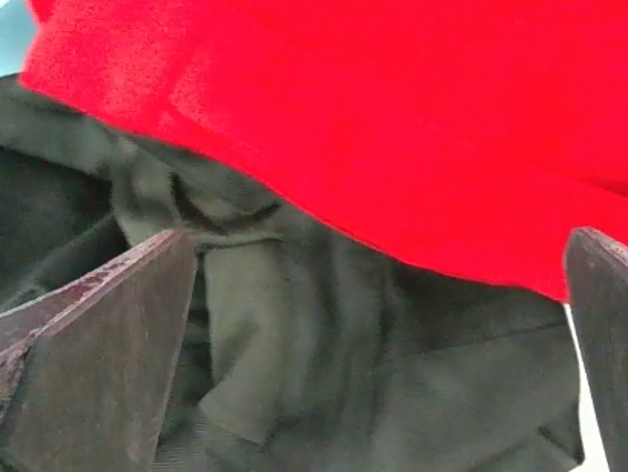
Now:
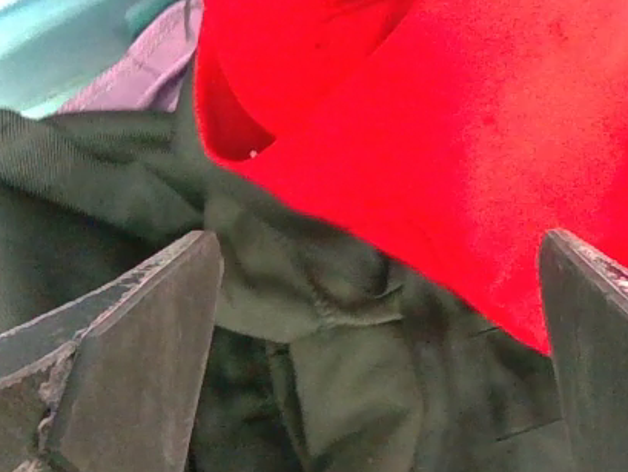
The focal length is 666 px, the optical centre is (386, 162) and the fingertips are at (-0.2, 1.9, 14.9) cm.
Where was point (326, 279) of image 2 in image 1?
[199, 198]
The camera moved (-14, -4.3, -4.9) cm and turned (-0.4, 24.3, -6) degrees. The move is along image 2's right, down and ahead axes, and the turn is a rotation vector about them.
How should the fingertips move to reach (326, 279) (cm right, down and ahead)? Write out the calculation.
Same point in image 1: (199, 198)
Lens distortion: small
Corrected for the turn = (199, 198) rotated by (0.4, -24.3, 6) degrees = (-175, 160)
Shift in x = -175 - 326 = -501 px
Pixels from centre = -175 - 386 = -561 px
Depth = (focal length * move right - pixels from centre * move ahead) / shift = (666 * (-14) - (-561) * (-4.9)) / (-501) = (-9324 - 2748.9) / (-501) = -12072.9 / (-501) = 24.1 cm
Right of the camera = (x - centre x) * depth / focal length = (326 - 386) * 24.1 / 666 = -2.2 cm
Down from the camera = (y - centre y) * depth / focal length = (279 - 162) * 24.1 / 666 = 4.2 cm
From the fingertips = (right, down, depth) - fingertips = (-2.2, 4.2, 24.1) - (-0.2, 1.9, 14.9) = (-2.0, 2.3, 9.2) cm
If I closed now, would that point be between the fingertips? no
